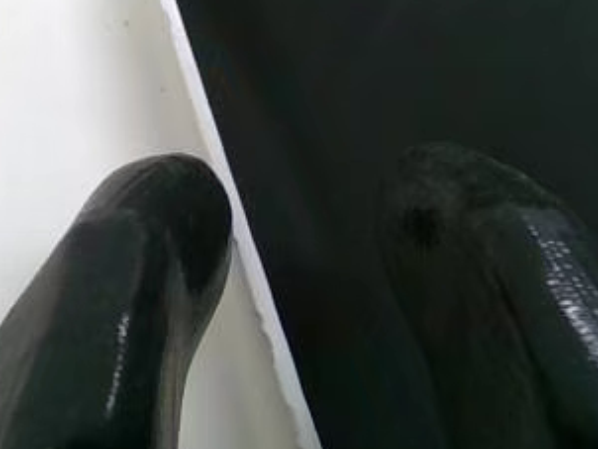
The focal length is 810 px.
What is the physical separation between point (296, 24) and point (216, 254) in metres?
0.086

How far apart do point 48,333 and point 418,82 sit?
112mm

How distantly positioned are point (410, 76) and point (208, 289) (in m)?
0.085

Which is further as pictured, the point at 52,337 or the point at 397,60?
the point at 397,60

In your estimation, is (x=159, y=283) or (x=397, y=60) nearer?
(x=159, y=283)

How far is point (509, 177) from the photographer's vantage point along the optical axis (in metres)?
0.083

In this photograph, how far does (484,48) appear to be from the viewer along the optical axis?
165 millimetres

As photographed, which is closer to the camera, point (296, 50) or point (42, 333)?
point (42, 333)

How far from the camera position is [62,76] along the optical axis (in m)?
0.163

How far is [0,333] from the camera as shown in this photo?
0.067 m

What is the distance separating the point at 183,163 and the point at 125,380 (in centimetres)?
4.0

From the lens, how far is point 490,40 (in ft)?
0.545

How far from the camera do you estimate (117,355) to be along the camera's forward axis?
62 mm

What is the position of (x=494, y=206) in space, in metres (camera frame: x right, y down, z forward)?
(0.018, -0.002, 0.076)

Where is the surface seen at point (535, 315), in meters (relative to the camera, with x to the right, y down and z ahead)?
(0.018, 0.007, 0.066)

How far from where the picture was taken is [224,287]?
10.4 centimetres

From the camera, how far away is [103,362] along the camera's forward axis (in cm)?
6.1

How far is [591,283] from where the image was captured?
67 millimetres

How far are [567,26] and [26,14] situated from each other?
0.117 meters

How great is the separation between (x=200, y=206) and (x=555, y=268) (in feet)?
0.124

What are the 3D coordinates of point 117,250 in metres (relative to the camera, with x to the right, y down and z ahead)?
(-0.016, 0.002, 0.070)
